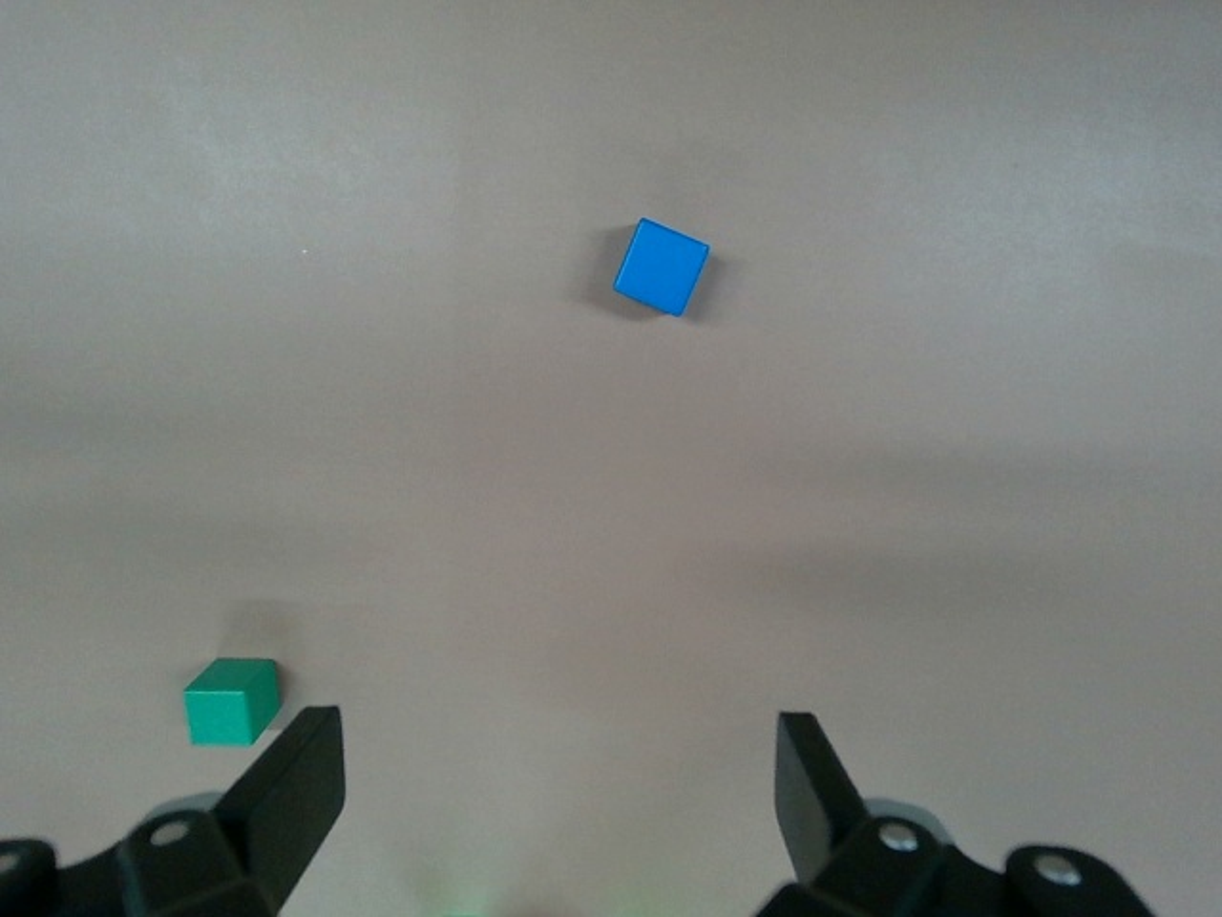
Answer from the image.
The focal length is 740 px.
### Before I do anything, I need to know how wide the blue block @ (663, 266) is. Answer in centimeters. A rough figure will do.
5cm.

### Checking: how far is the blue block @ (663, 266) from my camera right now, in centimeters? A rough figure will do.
48cm.

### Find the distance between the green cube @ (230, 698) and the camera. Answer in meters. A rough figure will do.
0.56m.

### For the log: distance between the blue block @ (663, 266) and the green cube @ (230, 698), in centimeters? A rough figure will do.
46cm.

